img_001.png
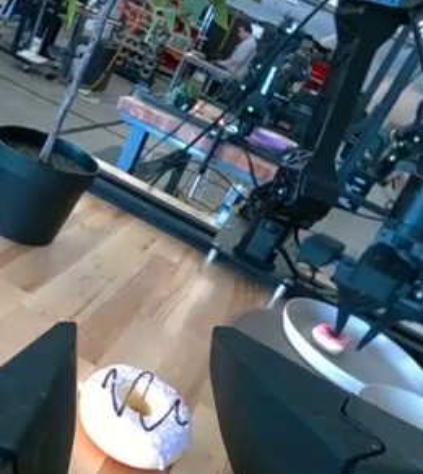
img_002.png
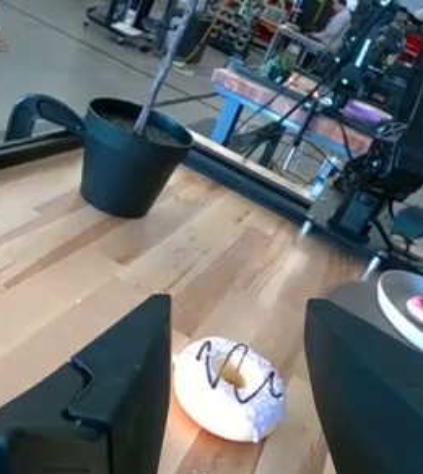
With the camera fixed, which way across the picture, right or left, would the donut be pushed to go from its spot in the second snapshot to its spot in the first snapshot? Left
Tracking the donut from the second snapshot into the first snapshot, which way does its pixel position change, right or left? Left
